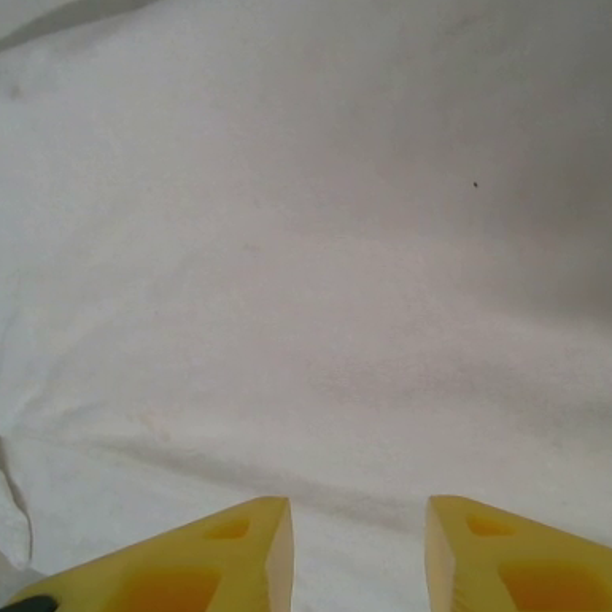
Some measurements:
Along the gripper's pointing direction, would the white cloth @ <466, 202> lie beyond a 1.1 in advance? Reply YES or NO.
YES.
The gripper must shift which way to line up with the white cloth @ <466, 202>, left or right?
The white cloth @ <466, 202>? right.
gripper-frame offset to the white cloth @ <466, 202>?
It's 0.8 in to the right, 1.4 in up and 1.7 in forward in the gripper's frame.
